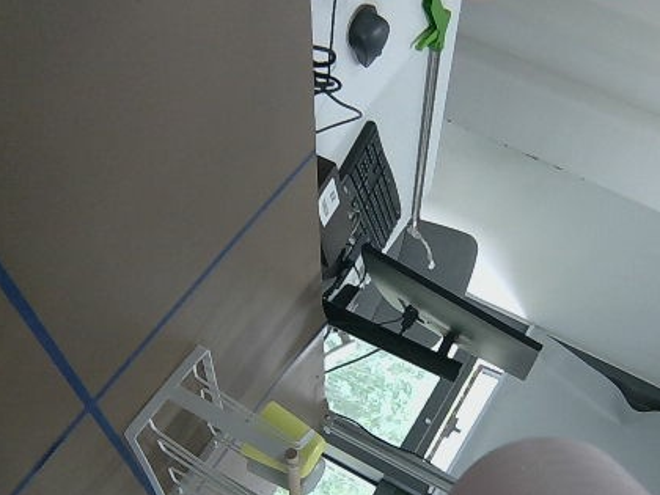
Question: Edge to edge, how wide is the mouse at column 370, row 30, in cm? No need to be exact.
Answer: 6cm

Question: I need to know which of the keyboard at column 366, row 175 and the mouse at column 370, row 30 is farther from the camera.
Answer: the keyboard

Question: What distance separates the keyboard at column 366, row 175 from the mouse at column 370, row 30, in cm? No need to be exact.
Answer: 33cm

